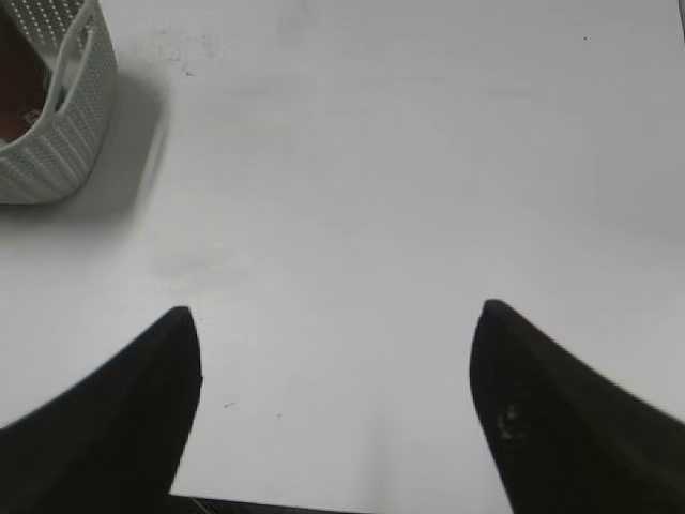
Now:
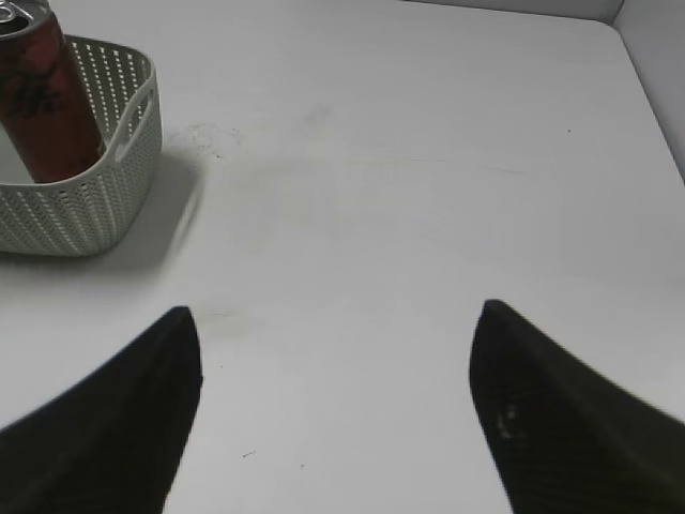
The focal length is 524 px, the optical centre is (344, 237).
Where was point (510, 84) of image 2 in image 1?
out of view
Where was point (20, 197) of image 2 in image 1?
out of view
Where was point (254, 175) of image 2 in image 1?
[228, 97]
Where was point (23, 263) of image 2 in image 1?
out of view
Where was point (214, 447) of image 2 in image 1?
hidden
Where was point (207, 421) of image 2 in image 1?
hidden
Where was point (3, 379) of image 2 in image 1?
out of view
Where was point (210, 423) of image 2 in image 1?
hidden
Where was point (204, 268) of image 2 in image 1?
[178, 213]
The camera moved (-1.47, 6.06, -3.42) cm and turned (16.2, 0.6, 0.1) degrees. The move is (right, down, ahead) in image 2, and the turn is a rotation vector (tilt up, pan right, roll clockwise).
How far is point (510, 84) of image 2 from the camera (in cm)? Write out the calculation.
Match in image 1: out of view, so can't triangulate
Depth ≈ 53.4 cm
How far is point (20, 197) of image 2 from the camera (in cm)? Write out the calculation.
Match in image 1: out of view, so can't triangulate
Depth ≈ 29.0 cm
